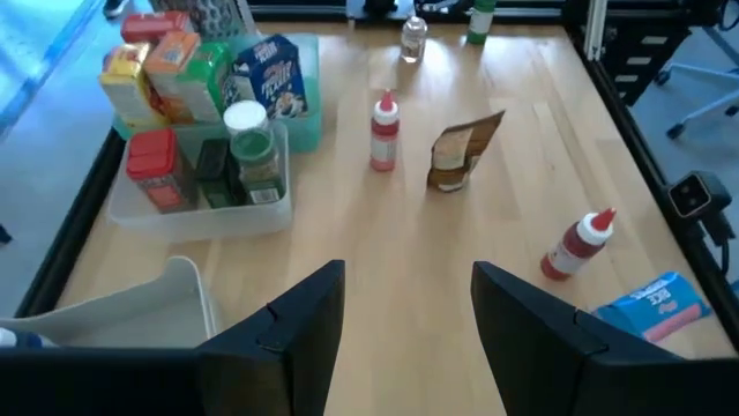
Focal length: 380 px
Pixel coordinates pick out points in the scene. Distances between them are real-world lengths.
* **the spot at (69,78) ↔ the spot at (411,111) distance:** 2139 millimeters
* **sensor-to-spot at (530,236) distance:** 453 millimeters
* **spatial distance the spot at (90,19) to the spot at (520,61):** 2626 millimeters
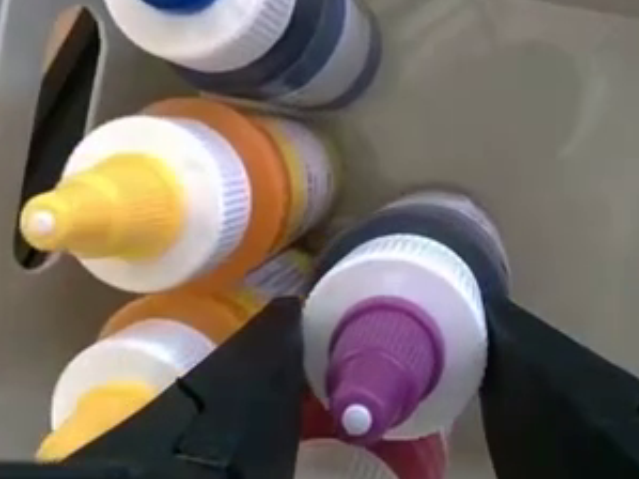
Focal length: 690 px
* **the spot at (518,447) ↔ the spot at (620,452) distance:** 25 millimeters
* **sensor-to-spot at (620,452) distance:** 62 millimeters
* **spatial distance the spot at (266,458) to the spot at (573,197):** 131 millimeters
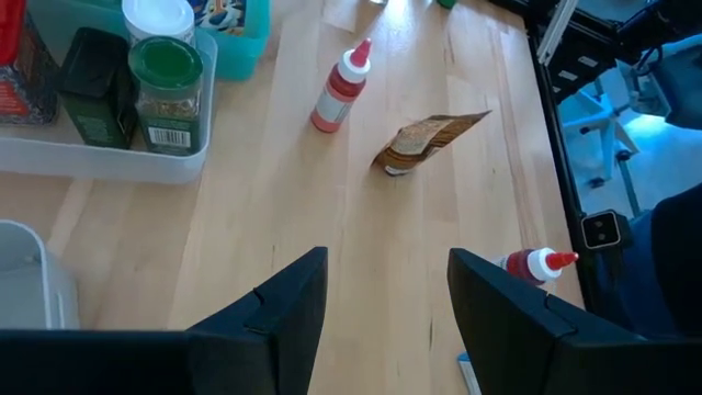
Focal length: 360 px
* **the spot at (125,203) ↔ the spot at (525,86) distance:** 580 millimeters
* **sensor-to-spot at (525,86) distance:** 575 millimeters
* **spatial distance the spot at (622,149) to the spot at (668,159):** 529 millimeters
